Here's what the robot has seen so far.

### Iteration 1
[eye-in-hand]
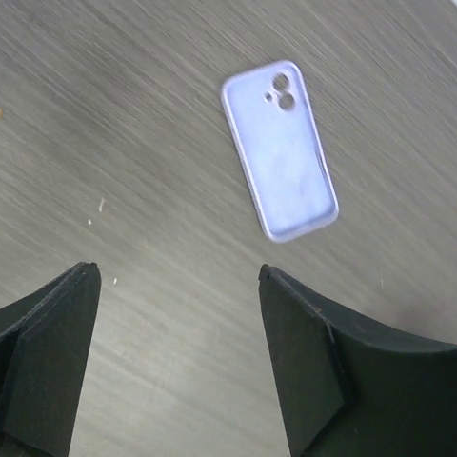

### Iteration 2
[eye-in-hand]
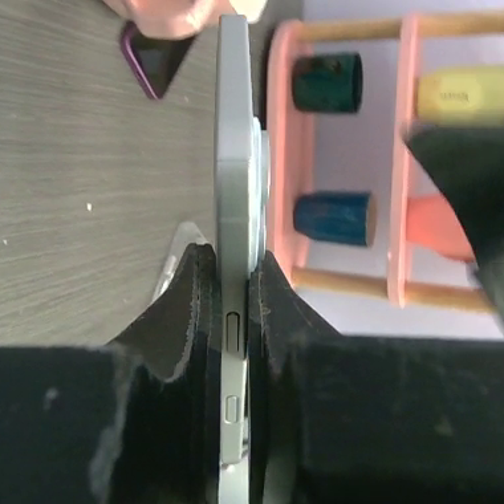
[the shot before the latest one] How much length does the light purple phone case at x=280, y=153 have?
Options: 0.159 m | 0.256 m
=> 0.159 m
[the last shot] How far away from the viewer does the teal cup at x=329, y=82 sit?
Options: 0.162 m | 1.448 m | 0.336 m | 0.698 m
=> 0.698 m
